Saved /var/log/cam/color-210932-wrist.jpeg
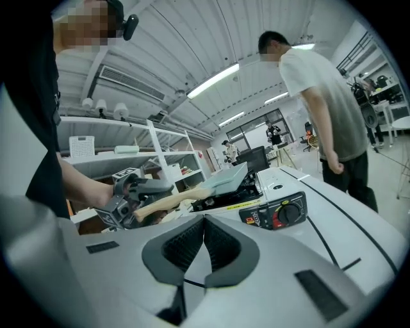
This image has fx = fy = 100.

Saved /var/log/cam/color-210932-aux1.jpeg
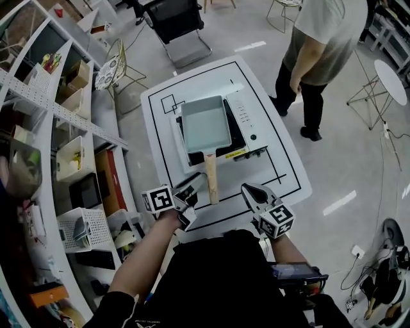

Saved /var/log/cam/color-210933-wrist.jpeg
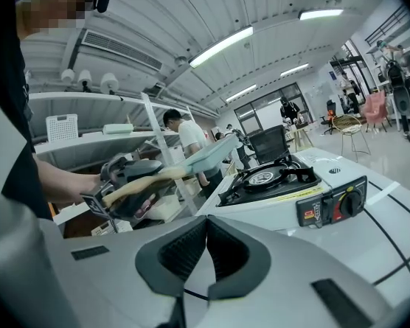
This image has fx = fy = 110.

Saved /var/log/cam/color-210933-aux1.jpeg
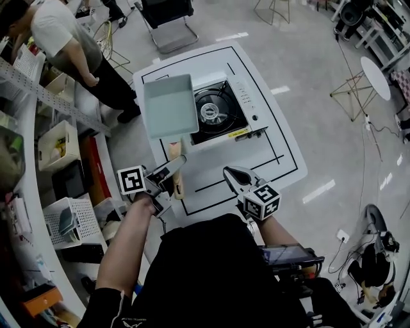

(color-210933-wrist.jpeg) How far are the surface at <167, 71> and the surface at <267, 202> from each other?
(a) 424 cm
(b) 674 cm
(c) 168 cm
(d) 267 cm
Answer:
(d) 267 cm
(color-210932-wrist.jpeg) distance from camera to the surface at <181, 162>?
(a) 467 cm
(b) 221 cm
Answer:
(b) 221 cm
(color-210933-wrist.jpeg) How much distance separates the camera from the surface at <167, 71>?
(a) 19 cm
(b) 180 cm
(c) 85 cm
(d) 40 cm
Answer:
(b) 180 cm
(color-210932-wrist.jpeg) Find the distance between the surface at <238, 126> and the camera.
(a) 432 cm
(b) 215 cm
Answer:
(a) 432 cm
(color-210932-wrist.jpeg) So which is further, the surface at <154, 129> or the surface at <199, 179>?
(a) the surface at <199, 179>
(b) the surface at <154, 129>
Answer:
(a) the surface at <199, 179>
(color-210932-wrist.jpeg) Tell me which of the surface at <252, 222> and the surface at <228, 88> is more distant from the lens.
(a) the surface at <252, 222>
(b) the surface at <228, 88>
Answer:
(b) the surface at <228, 88>
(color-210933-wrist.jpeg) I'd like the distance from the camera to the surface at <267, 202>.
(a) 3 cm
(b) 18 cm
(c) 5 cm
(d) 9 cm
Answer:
(b) 18 cm
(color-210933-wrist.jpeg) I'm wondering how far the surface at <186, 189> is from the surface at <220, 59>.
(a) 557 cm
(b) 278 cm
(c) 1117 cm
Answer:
(b) 278 cm
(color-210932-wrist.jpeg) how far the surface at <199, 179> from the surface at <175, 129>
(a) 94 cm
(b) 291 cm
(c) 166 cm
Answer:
(c) 166 cm
